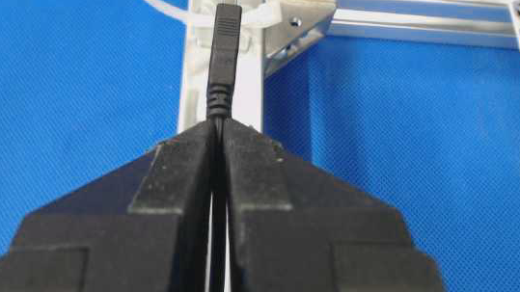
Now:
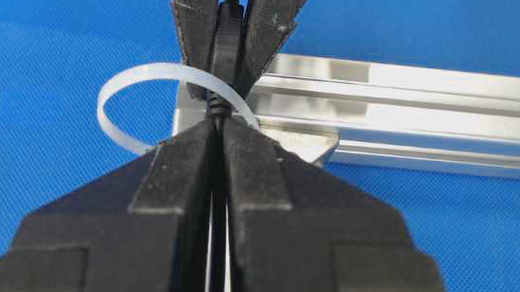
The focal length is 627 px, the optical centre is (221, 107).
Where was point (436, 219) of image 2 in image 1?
[425, 82]
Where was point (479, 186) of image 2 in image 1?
[465, 55]
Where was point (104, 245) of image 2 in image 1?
on the gripper
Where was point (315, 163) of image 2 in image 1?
[316, 30]
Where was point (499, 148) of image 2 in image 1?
[480, 14]
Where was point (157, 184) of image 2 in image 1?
on the gripper
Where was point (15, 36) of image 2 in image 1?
out of view
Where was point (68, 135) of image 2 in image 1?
[96, 15]
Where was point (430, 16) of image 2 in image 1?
out of view
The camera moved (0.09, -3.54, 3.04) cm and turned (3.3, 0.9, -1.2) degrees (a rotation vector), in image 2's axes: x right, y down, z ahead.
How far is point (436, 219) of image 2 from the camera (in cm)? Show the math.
Match in image 1: (425, 82)
Lens distortion: small
Without the rotation = (425, 82) rotated by (-3.3, -0.9, 1.2) degrees = (414, 122)
Parallax in y = 122 - 219 = -97 px
Pixels from centre = 122 - 107 = 15 px
Depth = (focal length * move down - pixels from centre * move ahead) / parallax = (627 * (-3.54) - 15 * 3.04) / (-97) = (-2219.58 - 45.6) / (-97) = -2265.18 / (-97) = 23.4 cm
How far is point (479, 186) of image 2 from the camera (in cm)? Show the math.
Match in image 1: (465, 55)
Lens distortion: small
Without the rotation = (465, 55) rotated by (-3.3, -0.9, 1.2) degrees = (454, 96)
Parallax in y = 96 - 186 = -90 px
Pixels from centre = 96 - 107 = -11 px
Depth = (focal length * move down - pixels from centre * move ahead) / parallax = (627 * (-3.54) - (-11) * 3.04) / (-90) = (-2219.58 - (-33.44)) / (-90) = -2186.14 / (-90) = 24.3 cm
